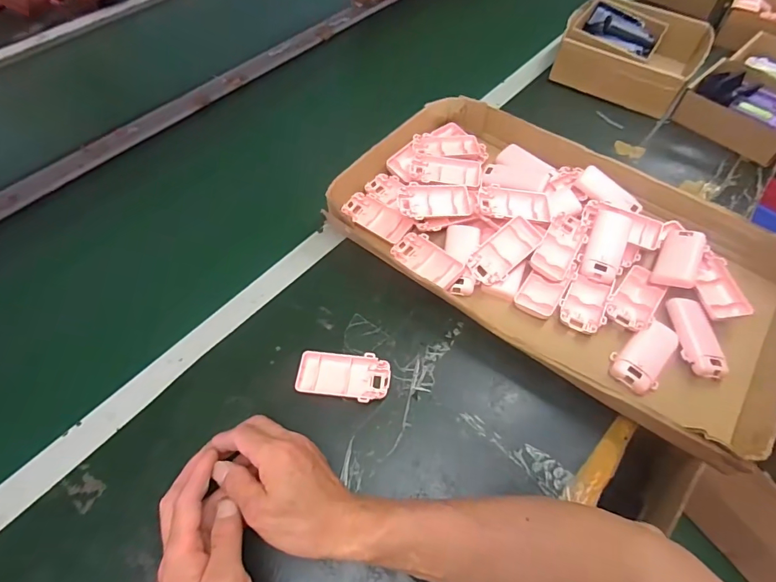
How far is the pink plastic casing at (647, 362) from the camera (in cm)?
47.0
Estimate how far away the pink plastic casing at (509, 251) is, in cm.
51.8
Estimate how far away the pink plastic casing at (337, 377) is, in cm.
45.7
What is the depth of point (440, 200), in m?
0.543
